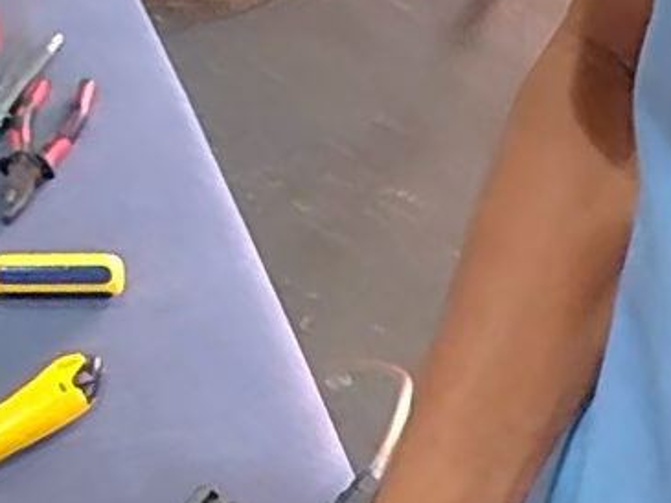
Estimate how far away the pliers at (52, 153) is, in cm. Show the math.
Edge pixels: (97, 90), (0, 202)
Actual span parallel to the image plane ≈ 11.0 cm
Span in pixels = √((97 − 0)² + (202 − 90)²) = 148 px
Focal length ≈ 1050 px
Depth = focal length × actual span ÷ span in pixels = 1050 × 11.0 ÷ 148 = 78.0 cm
